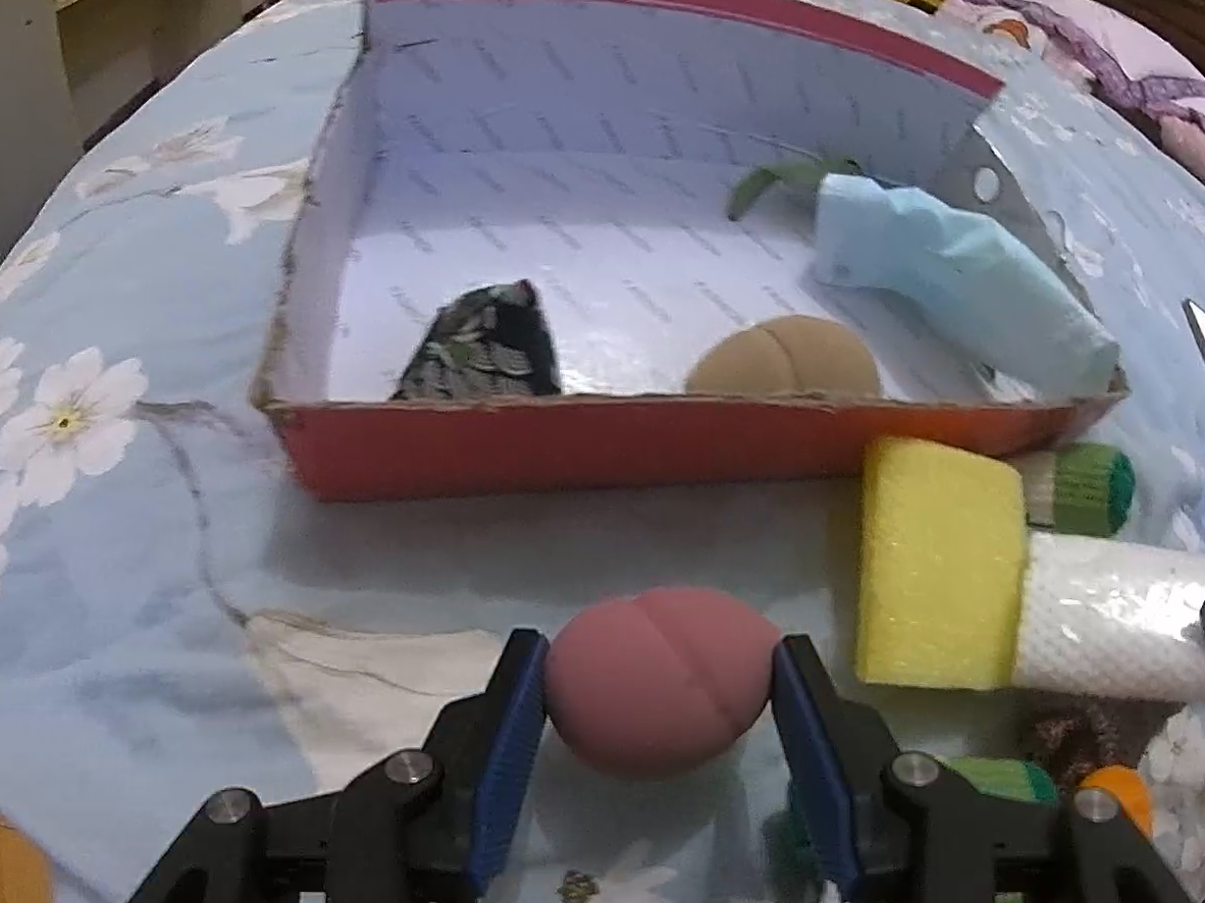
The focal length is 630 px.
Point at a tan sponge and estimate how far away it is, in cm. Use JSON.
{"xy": [784, 363], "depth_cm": 16.3}
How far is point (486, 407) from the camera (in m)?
0.127
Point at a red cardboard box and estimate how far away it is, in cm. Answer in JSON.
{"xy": [580, 449], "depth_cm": 14.9}
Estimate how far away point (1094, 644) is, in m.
0.132
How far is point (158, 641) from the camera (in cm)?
12.1
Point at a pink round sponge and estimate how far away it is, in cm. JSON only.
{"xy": [662, 684], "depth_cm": 10.4}
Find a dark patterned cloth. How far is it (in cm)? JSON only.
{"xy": [488, 348], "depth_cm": 14.7}
